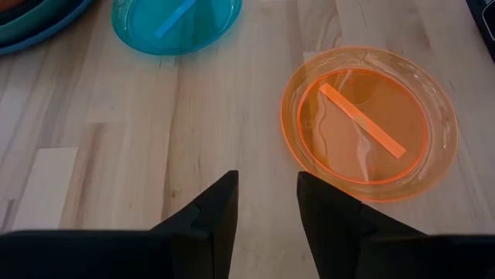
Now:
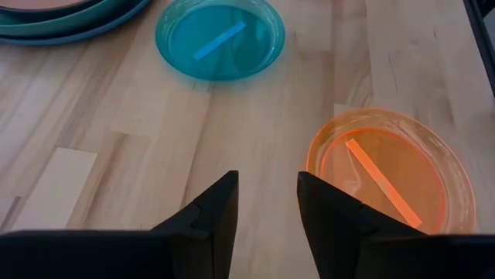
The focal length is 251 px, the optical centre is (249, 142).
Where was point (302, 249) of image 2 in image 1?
[289, 198]
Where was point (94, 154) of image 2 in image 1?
[75, 148]
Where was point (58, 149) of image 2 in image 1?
[39, 150]
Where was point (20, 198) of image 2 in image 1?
[14, 201]
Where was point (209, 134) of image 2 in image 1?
[182, 107]
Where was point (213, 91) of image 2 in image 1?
[179, 64]
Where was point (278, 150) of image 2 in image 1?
[252, 109]
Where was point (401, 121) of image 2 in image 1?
[374, 55]
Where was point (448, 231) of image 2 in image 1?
[433, 154]
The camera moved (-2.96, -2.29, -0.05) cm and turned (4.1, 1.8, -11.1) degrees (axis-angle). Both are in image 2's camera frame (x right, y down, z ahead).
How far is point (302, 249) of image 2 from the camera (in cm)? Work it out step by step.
Match in image 1: (289, 198)
Lens distortion: small
Corrected for the turn = (289, 198) rotated by (-4.1, -1.8, 11.1) degrees = (268, 223)
Disparity in x = 268 - 302 = -34 px
Pixels from centre = 268 - 249 = 19 px
Depth = (focal length * move right - pixels from centre * move ahead) / disparity = (251 * (-2.96) - 19 * (-0.05)) / (-34) = (-742.96 - (-0.95)) / (-34) = -742.01 / (-34) = 21.8 cm
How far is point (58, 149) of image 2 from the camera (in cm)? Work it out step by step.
Match in image 1: (39, 150)
Lens distortion: small
Corrected for the turn = (39, 150) rotated by (-4.1, -1.8, 11.1) degrees = (26, 126)
Disparity in x = 26 - 58 = -32 px
Pixels from centre = 26 - 249 = -223 px
Depth = (focal length * move right - pixels from centre * move ahead) / disparity = (251 * (-2.96) - (-223) * (-0.05)) / (-32) = (-742.96 - 11.15) / (-32) = -754.11 / (-32) = 23.6 cm
